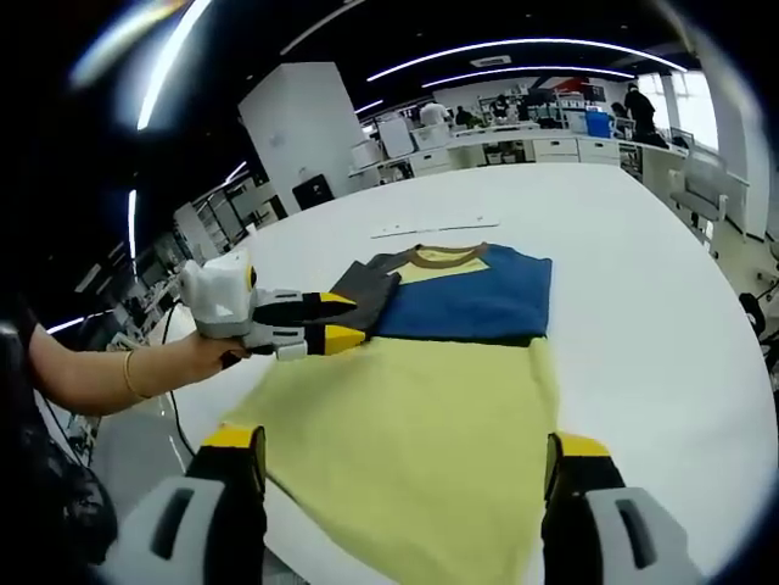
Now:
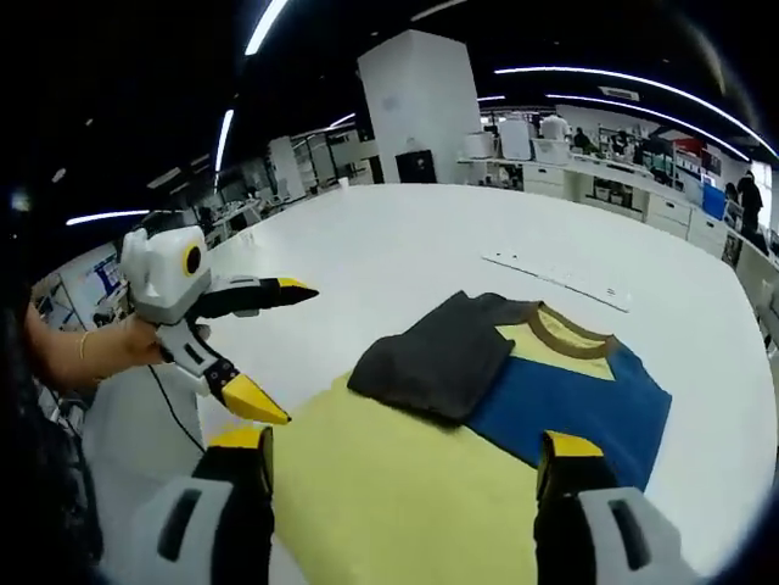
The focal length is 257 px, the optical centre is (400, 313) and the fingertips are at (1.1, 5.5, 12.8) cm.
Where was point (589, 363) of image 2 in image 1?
[465, 265]
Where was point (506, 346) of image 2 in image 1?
[394, 279]
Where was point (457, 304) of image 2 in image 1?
[354, 270]
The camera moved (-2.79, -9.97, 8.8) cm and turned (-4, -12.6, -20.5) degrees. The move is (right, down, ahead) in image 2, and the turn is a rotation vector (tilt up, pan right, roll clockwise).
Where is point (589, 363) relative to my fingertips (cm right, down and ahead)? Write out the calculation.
Match in image 1: (465, 265)
Lens distortion: too large to triangulate
Depth ≈ 23.8 cm
Right of the camera ≈ 22.1 cm
Down from the camera ≈ 5.9 cm
From the fingertips = (right, down, depth) − fingertips = (22.1, 5.9, 23.8) − (1.1, 5.5, 12.8) = (21.0, 0.4, 11.0) cm
If I closed now, would that point be between the fingertips? no
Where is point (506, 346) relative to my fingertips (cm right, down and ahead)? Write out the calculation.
Match in image 1: (394, 279)
Lens distortion: small
Corrected for the turn = (394, 279) rotated by (4, 12.6, 20.5) degrees = (466, 270)
Disparity in y = 270 − 346 = -76 px
Pixels from centre = 270 − 313 = -43 px
Depth = (focal length × move down − pixels from centre × move ahead) ÷ disparity = (257 × (-9.97) − (-43) × 8.8) ÷ (-76) = (-2562.29 − (-378.4)) ÷ (-76) = -2183.89 ÷ (-76) = 28.7 cm
Right of the camera ≈ 12.7 cm
Down from the camera ≈ 3.9 cm
From the fingertips = (right, down, depth) − fingertips = (12.7, 3.9, 28.7) − (1.1, 5.5, 12.8) = (11.6, -1.6, 15.9) cm
If I closed now, would that point be between the fingertips? no
